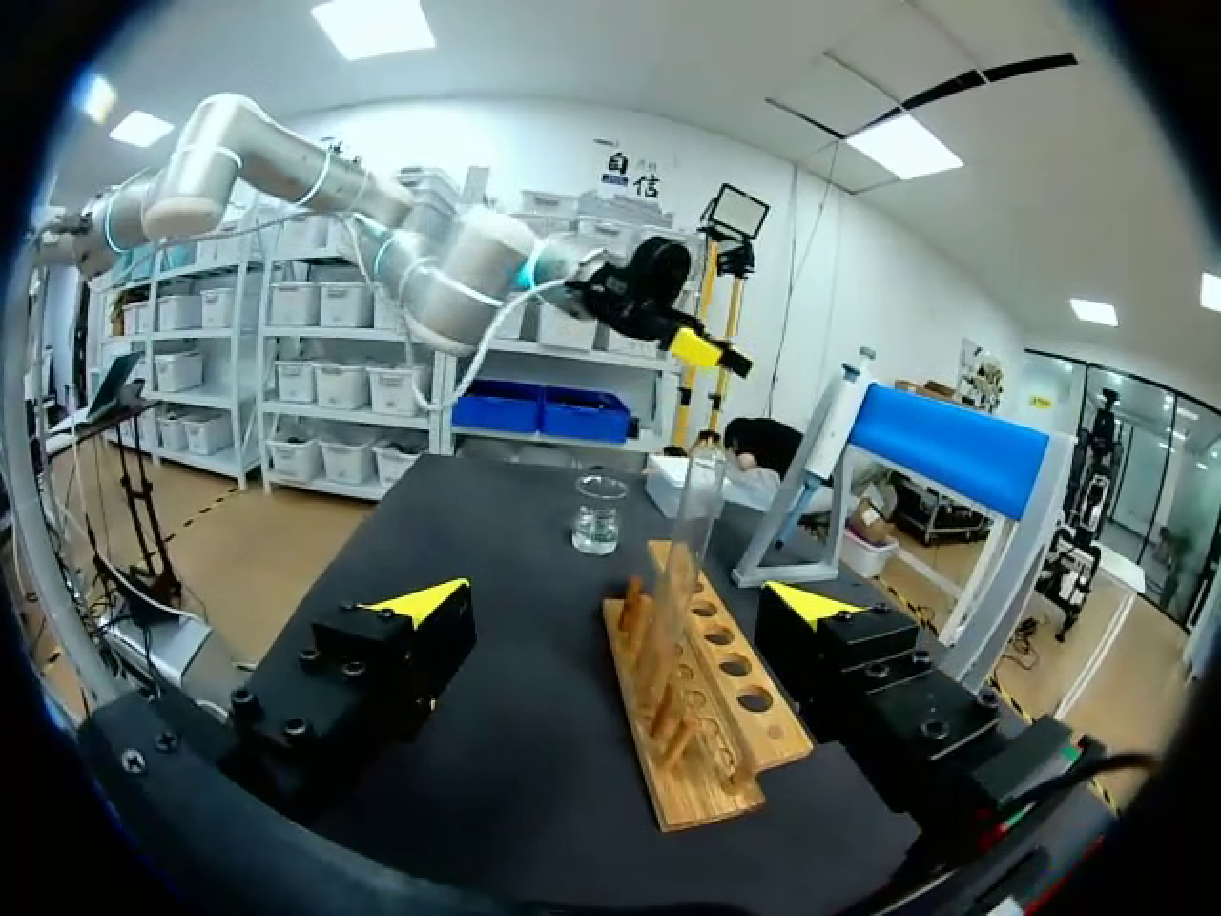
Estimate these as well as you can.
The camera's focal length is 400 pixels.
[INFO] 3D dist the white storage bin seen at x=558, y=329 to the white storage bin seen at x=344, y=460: 133 cm.
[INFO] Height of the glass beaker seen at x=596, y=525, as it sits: 8 cm.
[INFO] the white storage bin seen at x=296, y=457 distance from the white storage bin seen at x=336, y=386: 47 cm.
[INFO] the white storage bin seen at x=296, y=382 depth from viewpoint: 167 cm.
